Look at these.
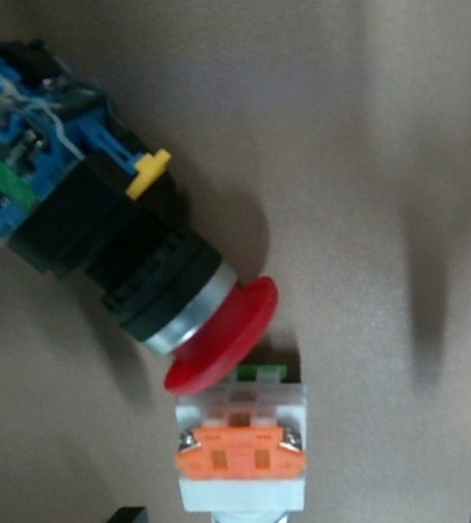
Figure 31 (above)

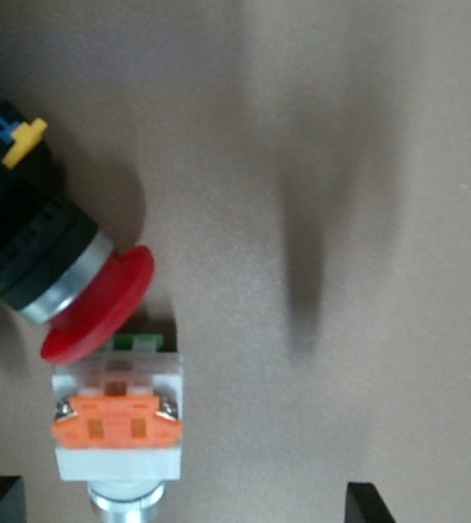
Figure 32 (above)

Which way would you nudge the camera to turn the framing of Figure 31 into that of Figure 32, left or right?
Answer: Right
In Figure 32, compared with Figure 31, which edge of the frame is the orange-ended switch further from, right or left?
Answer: Right
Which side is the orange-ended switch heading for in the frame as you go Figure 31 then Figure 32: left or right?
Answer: Left
